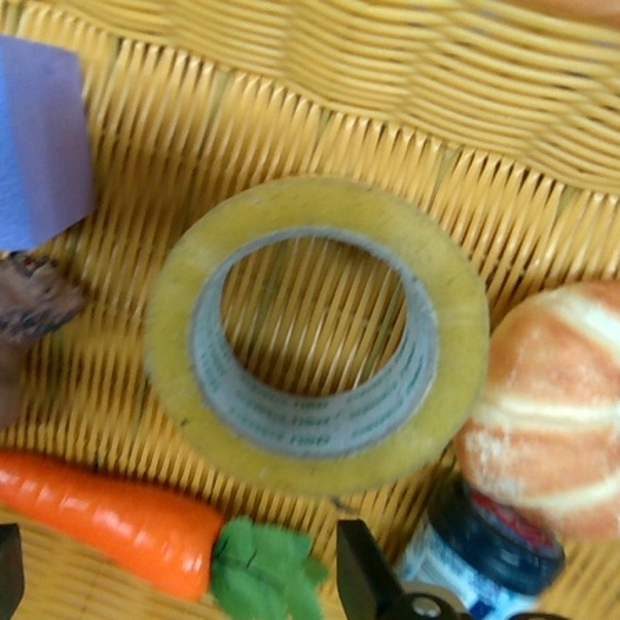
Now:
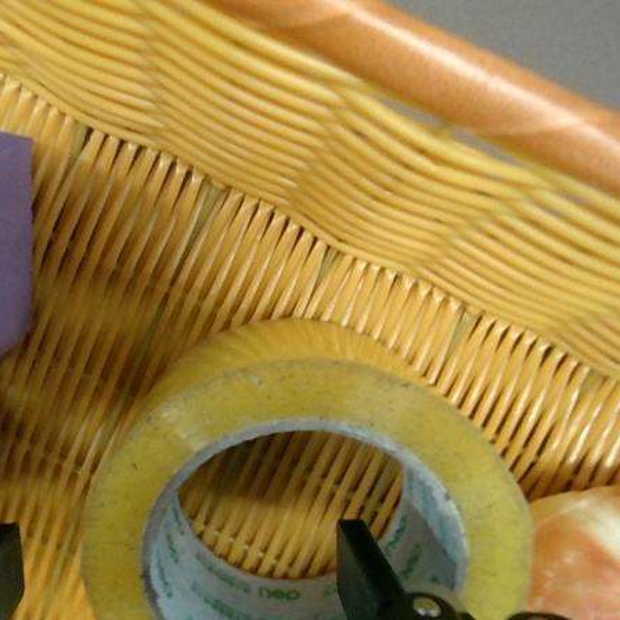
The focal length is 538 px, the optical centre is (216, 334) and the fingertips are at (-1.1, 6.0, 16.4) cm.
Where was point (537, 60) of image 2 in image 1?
out of view
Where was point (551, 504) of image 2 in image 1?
[528, 300]
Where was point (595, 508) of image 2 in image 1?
[563, 295]
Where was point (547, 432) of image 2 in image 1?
[531, 248]
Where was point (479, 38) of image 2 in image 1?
out of view
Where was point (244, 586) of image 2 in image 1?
[282, 400]
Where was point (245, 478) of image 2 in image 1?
[276, 317]
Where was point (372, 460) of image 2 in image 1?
[381, 289]
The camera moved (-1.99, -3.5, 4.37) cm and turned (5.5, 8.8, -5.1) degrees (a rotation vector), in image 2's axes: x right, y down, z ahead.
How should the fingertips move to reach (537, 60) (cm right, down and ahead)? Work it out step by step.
Match in image 1: out of view, so can't triangulate
Depth ≈ 15.2 cm
Right of the camera ≈ 9.2 cm
Down from the camera ≈ -7.9 cm
Offset = (right, down, depth) - fingertips = (9.2, -7.9, 15.2) - (-1.1, 6.0, 16.4) = (10.3, -13.9, -1.2) cm
Is that point where the fingertips would close? no
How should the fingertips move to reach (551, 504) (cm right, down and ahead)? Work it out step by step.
Match in image 1: (528, 300)
Lens distortion: small
Corrected for the turn = (528, 300) rotated by (-5.5, -8.8, 5.1) degrees = (426, 375)
Disparity in y = 375 - 504 = -129 px
Pixels from centre = 375 - 334 = 41 px
Depth = (focal length * move down - pixels from centre * move ahead) / disparity = (538 * (-3.5) - 41 * 4.37) / (-129) = (-1883 - 179.17) / (-129) = -2062.17 / (-129) = 16.0 cm
Right of the camera = (x - centre x) * depth / focal length = (551 - 216) * 16.0 / 538 = 10.0 cm
Down from the camera = (y - centre y) * depth / focal length = (504 - 334) * 16.0 / 538 = 5.1 cm
Offset = (right, down, depth) - fingertips = (10.0, 5.1, 16.0) - (-1.1, 6.0, 16.4) = (11.1, -0.9, -0.4) cm
Is that point where the fingertips would close? no
